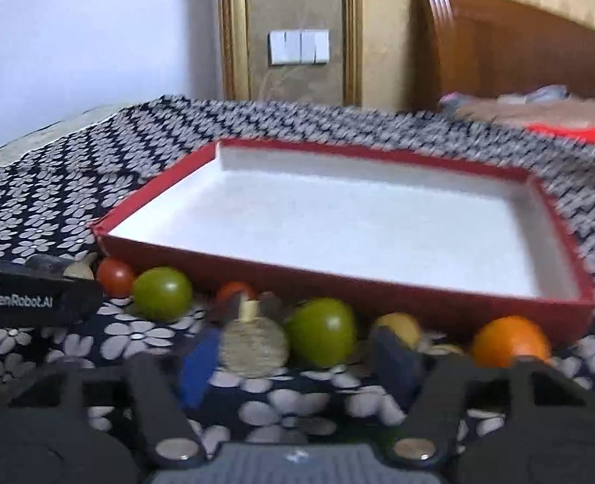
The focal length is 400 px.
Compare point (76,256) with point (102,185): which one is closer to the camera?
Point (76,256).
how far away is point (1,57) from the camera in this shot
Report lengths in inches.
28.8 inches.
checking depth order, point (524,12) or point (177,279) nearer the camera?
Point (177,279).
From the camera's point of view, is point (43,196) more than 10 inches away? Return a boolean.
True
